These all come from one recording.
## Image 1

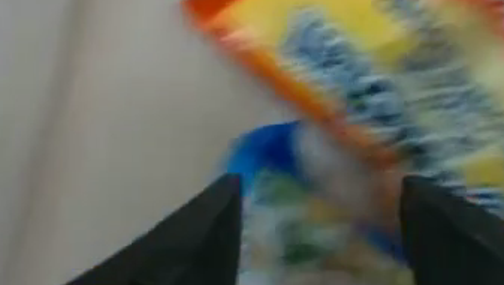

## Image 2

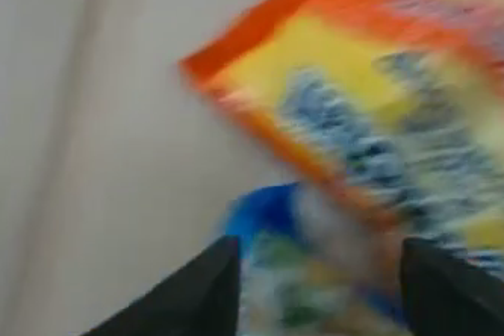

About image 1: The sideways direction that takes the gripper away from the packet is left.
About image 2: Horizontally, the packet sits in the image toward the right.
